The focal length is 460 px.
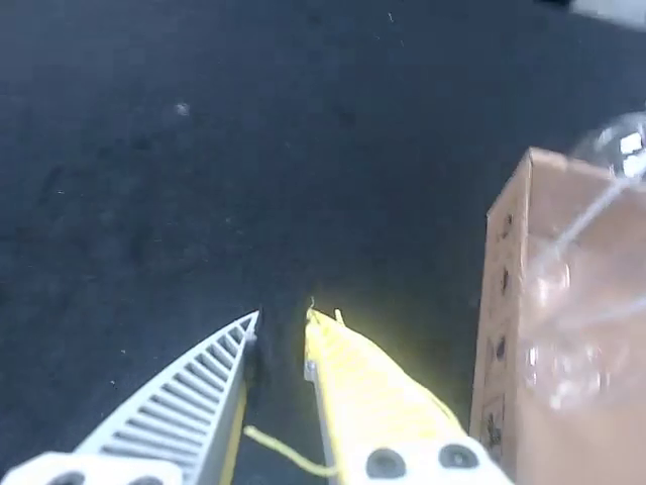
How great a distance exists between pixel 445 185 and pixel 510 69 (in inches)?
4.63

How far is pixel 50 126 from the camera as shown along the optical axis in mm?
267

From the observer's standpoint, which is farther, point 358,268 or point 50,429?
point 358,268

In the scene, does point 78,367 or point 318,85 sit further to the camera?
point 318,85

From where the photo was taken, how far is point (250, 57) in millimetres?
307

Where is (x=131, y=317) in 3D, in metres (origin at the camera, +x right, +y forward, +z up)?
(-0.084, 0.215, -0.038)

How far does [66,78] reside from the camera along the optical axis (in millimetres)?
286

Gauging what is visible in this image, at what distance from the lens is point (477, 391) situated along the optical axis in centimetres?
20.3

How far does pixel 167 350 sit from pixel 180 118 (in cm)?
14.0

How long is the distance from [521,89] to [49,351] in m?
0.317

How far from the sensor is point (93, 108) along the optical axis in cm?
27.6

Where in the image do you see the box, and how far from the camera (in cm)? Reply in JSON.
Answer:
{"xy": [502, 303], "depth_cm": 20.2}

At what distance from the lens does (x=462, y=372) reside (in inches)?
8.50

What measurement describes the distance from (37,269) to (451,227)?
213mm

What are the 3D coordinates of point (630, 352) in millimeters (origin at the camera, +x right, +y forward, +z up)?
(159, 229, -57)

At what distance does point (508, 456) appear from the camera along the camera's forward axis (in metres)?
0.159

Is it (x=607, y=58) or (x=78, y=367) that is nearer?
(x=78, y=367)

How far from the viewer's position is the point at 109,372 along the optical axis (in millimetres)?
203
